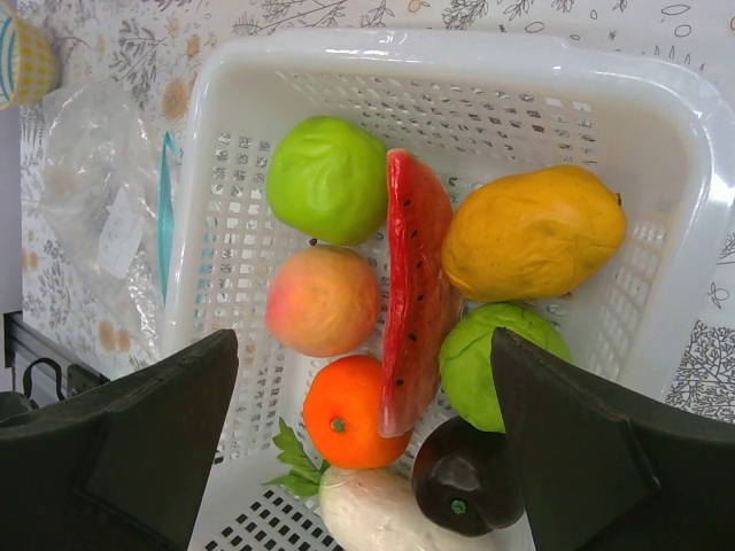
**Question:** Distance of the yellow mango @ column 532, row 234 relative to the green apple @ column 327, row 186, in mm?
**Answer:** 110

**Question:** Let me know the length of the yellow mango. (Unit: mm)
**Answer:** 86

**Question:** In this image, is the yellow mango narrower than 30 mm?
**Answer:** nope

**Question:** Is the yellow mango or the watermelon slice the nearer one?
**Answer:** yellow mango

